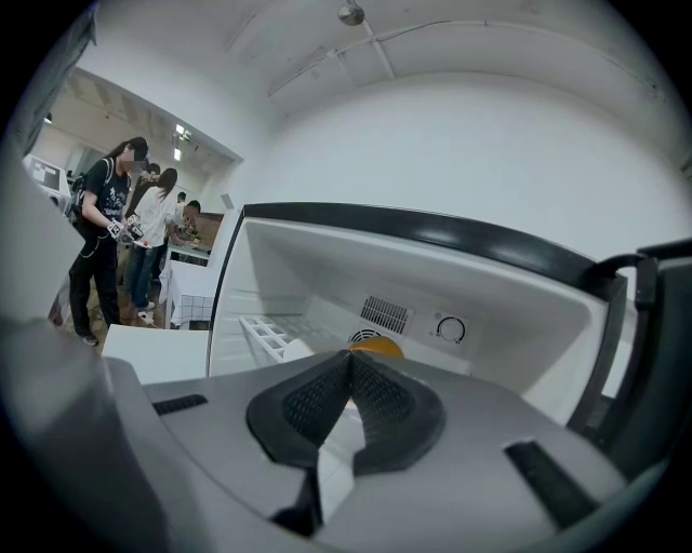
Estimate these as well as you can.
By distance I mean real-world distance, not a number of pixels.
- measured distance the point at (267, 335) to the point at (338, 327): 15.0 cm
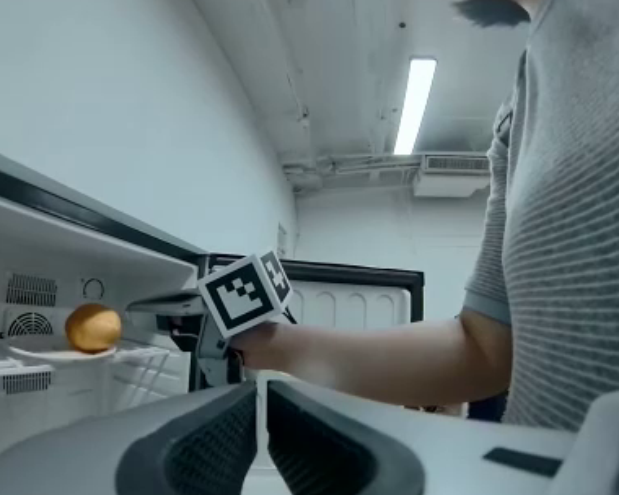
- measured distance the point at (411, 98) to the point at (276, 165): 159.8 cm
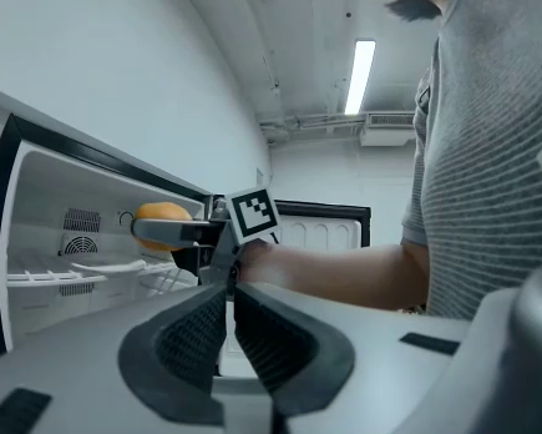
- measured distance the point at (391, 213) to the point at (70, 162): 374.2 cm
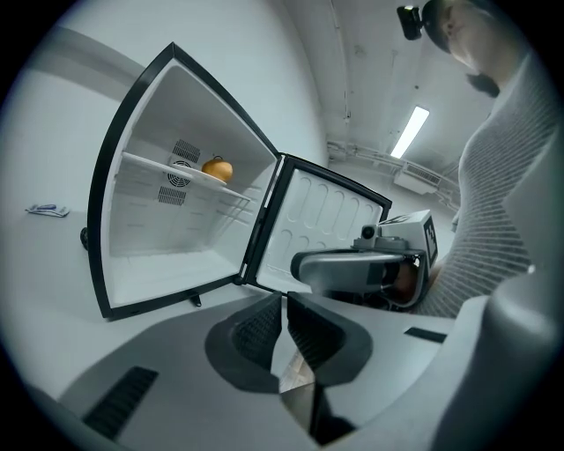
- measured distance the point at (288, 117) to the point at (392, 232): 162.5 cm
